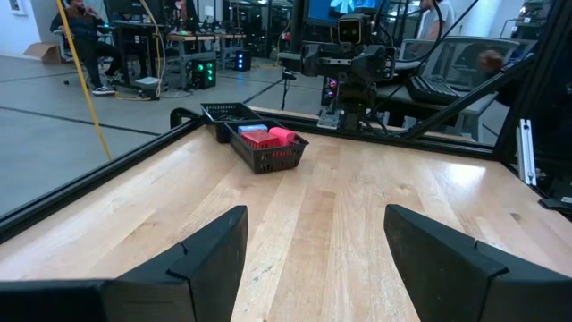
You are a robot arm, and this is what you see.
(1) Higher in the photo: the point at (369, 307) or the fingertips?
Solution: the fingertips
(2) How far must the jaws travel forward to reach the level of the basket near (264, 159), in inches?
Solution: 14.8 inches
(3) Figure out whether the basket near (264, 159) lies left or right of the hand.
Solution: left
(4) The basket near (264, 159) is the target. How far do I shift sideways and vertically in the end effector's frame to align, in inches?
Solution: 2.0 inches to the left, 4.3 inches down
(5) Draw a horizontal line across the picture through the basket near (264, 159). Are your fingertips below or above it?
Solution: below
